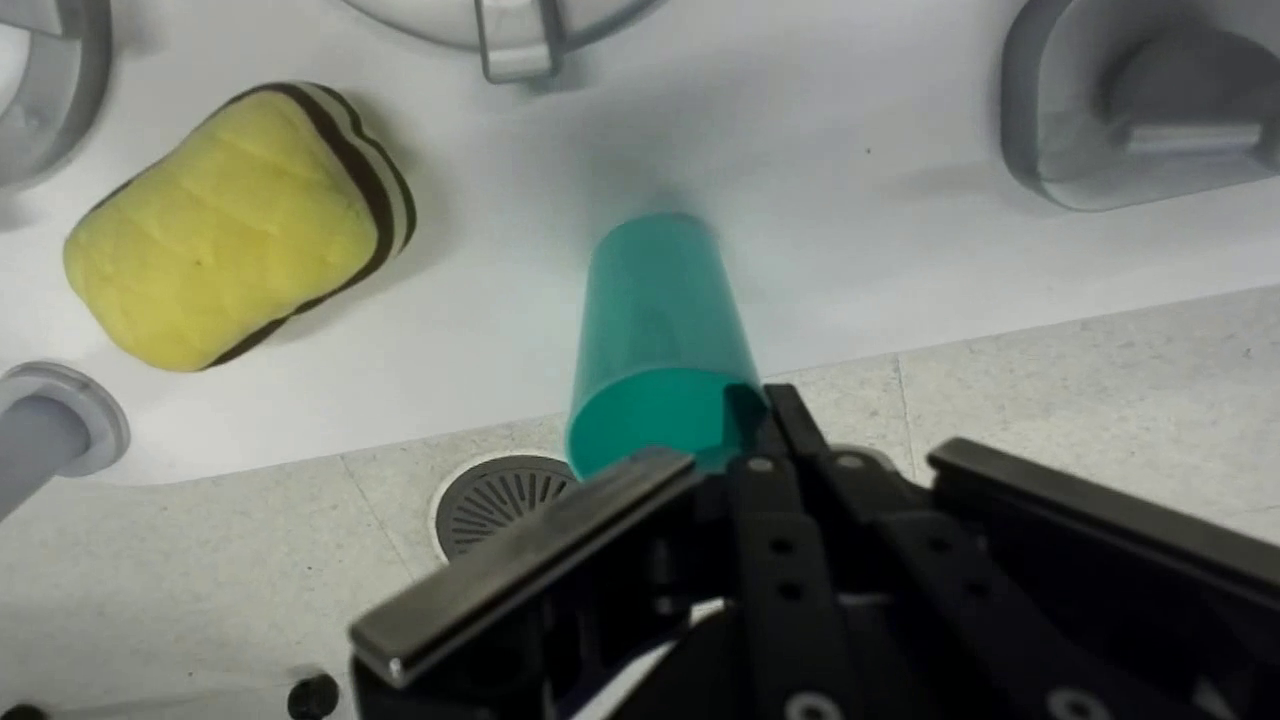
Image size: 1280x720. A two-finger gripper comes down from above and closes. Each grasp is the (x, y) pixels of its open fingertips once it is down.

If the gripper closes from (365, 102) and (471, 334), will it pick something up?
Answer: No

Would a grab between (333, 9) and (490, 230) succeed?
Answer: No

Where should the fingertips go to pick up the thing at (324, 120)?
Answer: [[163, 99], [352, 326]]

